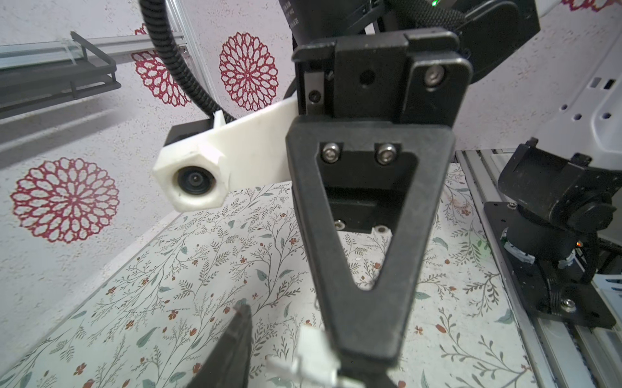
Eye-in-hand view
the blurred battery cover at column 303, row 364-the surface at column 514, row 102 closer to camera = blurred battery cover at column 303, row 364
